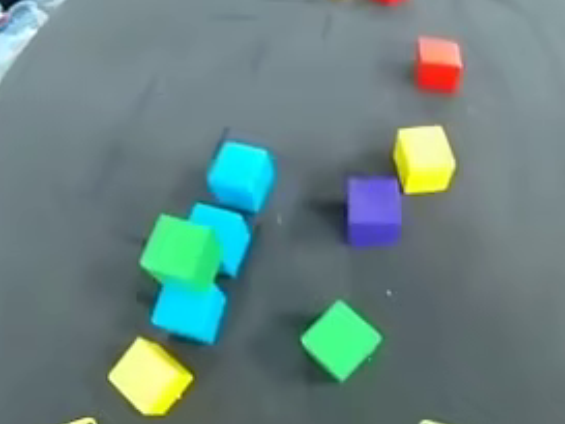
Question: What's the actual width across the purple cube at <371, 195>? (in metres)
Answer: Around 0.030 metres.

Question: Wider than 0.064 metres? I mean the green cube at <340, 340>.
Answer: No.

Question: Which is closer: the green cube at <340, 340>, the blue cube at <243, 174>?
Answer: The green cube.

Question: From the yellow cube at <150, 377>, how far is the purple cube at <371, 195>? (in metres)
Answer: Around 0.159 metres.

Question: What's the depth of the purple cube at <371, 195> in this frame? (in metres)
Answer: Around 0.239 metres.

